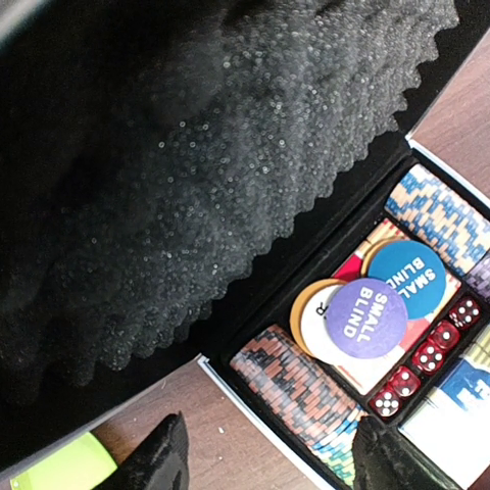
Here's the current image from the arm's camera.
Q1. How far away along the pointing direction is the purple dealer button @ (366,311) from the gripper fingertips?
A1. Around 3.7 in forward.

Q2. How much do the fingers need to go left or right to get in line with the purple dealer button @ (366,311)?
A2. 2.2 in to the right.

